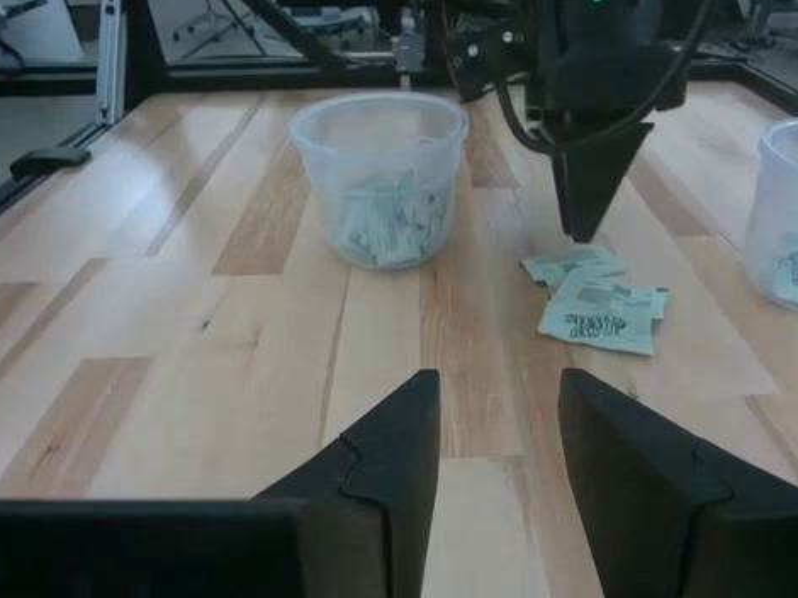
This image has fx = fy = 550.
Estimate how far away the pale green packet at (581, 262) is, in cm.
37.7
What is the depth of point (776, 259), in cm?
31.2
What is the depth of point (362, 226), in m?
0.33
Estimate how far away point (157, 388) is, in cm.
27.2
